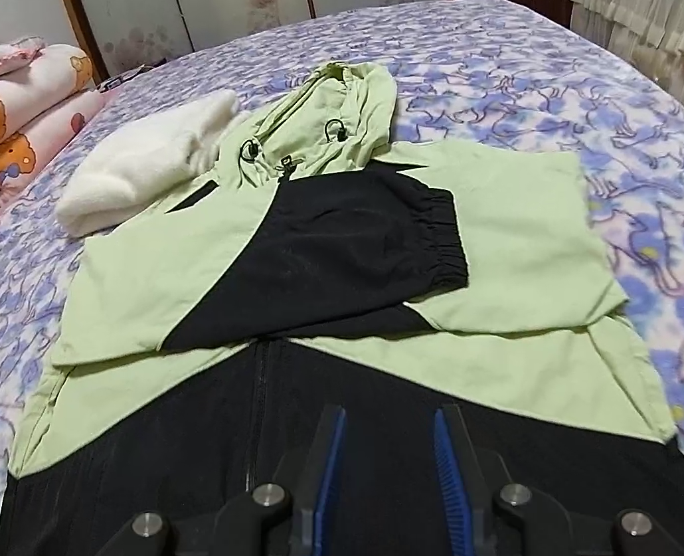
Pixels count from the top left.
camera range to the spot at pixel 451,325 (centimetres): 28
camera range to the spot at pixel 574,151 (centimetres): 39
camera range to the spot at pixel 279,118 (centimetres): 55
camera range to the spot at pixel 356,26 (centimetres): 107
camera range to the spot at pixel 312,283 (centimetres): 33
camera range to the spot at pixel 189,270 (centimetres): 37
